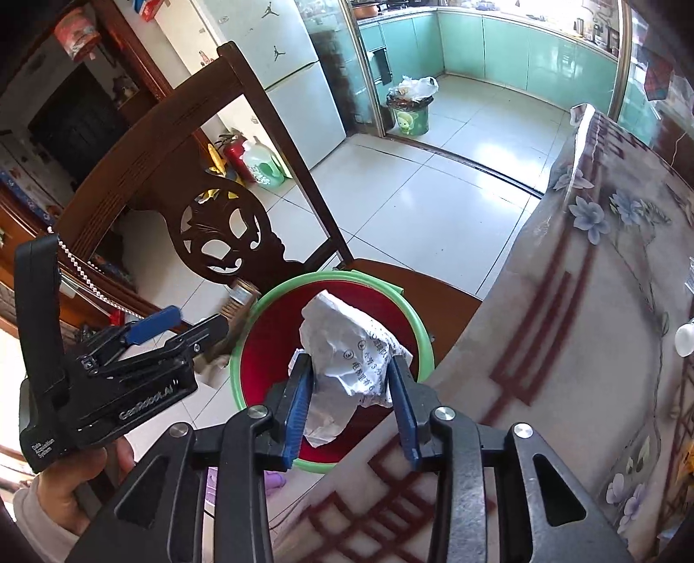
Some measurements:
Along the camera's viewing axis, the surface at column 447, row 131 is 1.37 m out.
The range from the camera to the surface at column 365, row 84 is 1.18 m.
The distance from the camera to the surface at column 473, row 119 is 1.37 m.
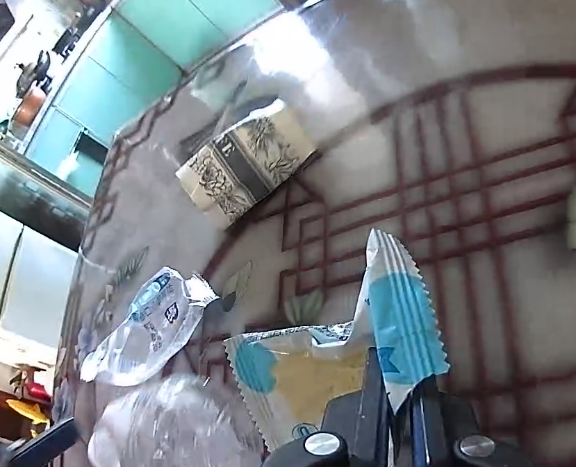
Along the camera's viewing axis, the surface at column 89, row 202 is 1.67 m out.
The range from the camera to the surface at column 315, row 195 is 0.27 m.
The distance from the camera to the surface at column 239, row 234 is 0.30 m.
